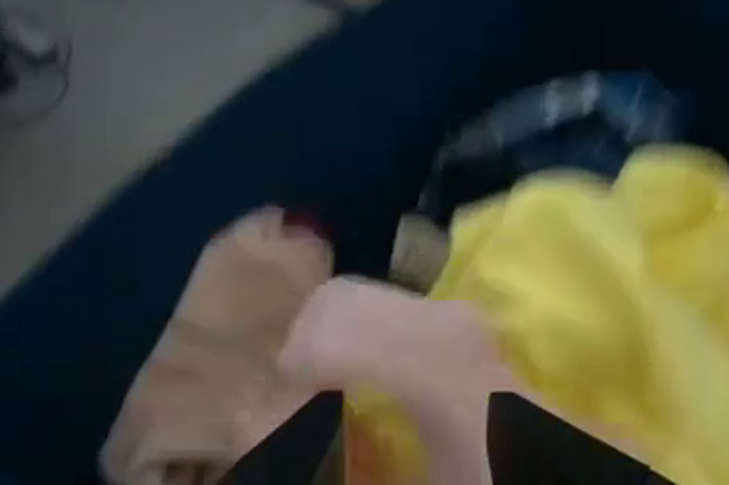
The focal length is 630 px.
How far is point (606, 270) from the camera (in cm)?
21.8
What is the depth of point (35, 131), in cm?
199.1
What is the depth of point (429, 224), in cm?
33.3
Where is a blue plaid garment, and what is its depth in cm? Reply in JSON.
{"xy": [574, 124], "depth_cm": 30.7}
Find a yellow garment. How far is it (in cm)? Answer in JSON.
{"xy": [599, 270], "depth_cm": 21.9}
